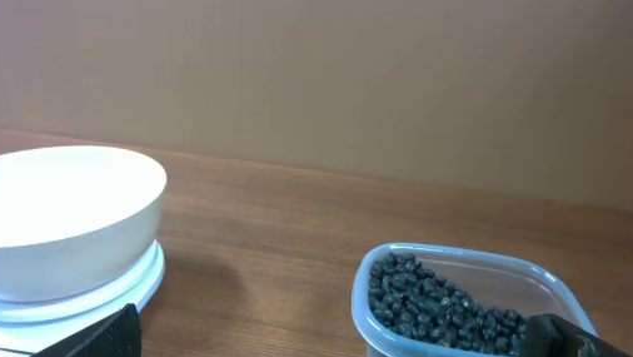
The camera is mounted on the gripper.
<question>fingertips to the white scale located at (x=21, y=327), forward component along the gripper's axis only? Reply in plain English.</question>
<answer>The white scale located at (x=21, y=327): 141mm.</answer>
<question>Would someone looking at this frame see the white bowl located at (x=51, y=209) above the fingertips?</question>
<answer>Yes.</answer>
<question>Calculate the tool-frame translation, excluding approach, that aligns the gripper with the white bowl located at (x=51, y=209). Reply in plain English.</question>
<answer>Aligning the claw with the white bowl located at (x=51, y=209) in the gripper's own frame takes 264mm to the left and 103mm down.</answer>
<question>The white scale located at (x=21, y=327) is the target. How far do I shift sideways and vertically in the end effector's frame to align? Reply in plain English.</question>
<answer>The alignment correction needed for the white scale located at (x=21, y=327) in the end effector's frame is 224mm to the left and 138mm down.</answer>
